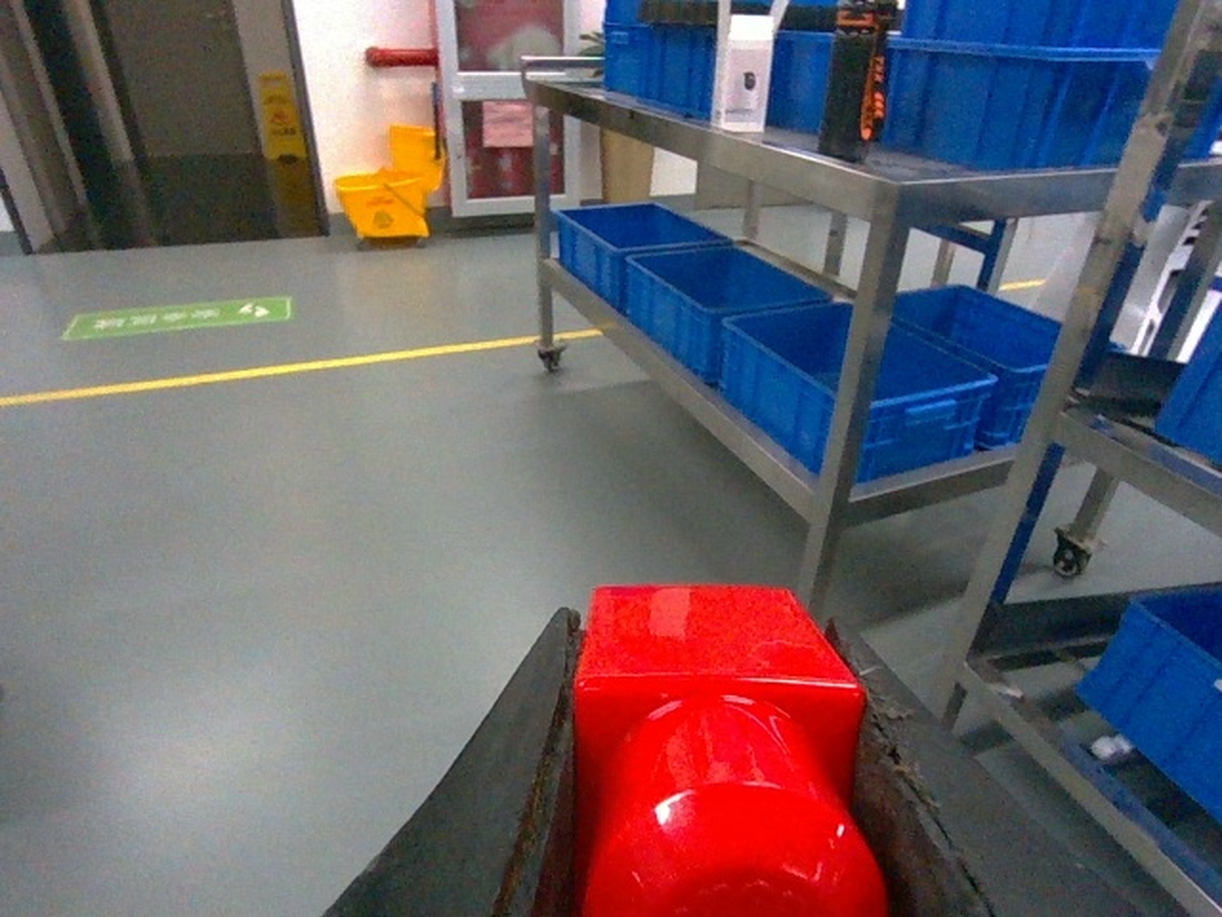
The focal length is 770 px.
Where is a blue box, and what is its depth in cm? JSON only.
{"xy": [1156, 682], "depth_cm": 98.4}
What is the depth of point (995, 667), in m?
1.12
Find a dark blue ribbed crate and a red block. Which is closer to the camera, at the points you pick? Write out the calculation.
Dark blue ribbed crate: at (909, 400), depth ≈ 125.5 cm
Red block: at (718, 707), depth ≈ 8.1 cm
Depths: 8.1 < 125.5
Answer: red block
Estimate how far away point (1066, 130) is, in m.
1.13
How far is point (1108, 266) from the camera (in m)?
0.83
